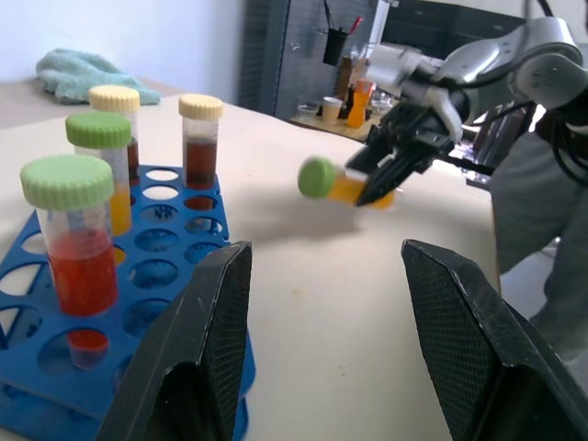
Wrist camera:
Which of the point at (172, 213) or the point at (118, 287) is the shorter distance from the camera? I'd say the point at (118, 287).
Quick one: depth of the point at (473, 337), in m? The point at (473, 337) sits about 0.065 m away.
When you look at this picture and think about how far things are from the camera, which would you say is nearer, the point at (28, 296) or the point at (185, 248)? the point at (28, 296)
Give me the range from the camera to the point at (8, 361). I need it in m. Depth: 0.153 m.
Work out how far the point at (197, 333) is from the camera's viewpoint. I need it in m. The point at (197, 333) sits about 0.063 m away.
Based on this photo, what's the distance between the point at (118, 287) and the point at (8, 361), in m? It's about 0.057 m.
